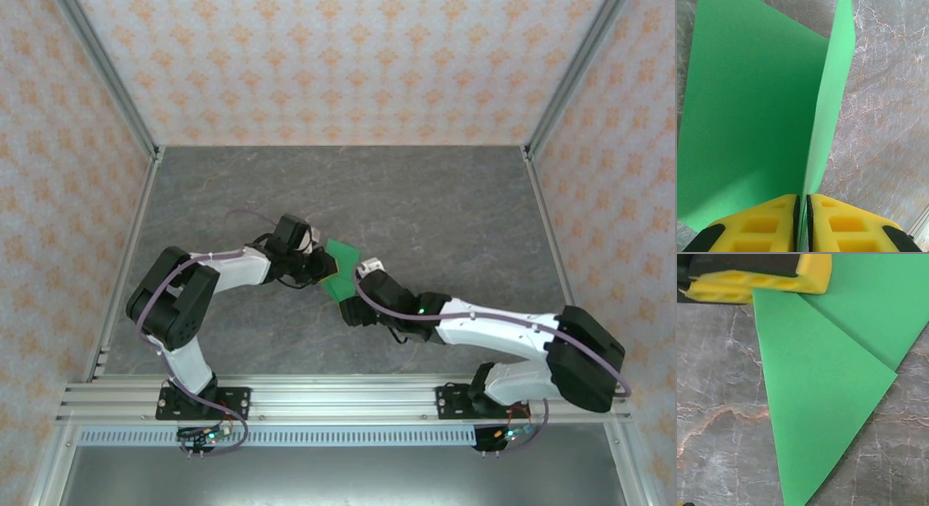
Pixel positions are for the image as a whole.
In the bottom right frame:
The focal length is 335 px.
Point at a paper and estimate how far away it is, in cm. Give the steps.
Position in the image: (816, 405)
Edge pixels: (771, 290), (896, 377)
Apparent size = sqrt((896 - 771)^2 + (377 - 290)^2) = 152 px
Real size ≈ 7.7 cm
Distance = focal length * real size / apparent size = 335 * 7.7 / 152 = 17.0 cm
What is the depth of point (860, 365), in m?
0.17
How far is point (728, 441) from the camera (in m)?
0.19
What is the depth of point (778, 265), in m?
0.12
